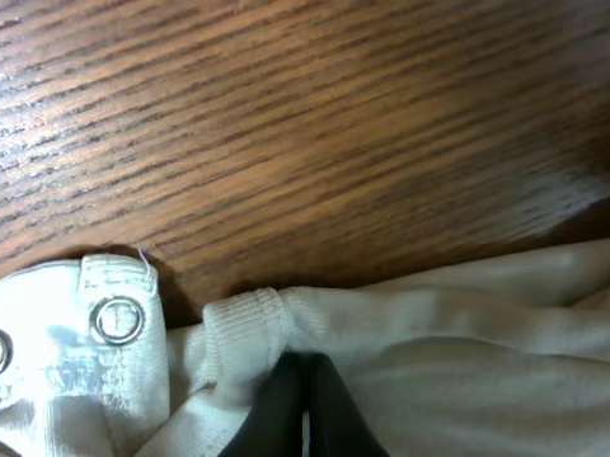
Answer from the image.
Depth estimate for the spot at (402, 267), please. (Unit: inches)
~3.7 inches
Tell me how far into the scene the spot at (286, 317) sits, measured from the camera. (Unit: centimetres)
~8.8 centimetres
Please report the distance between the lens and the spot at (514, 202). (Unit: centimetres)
~9.1 centimetres
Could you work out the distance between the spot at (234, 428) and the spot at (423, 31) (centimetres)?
~8.9 centimetres
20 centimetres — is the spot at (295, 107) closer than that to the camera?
Yes
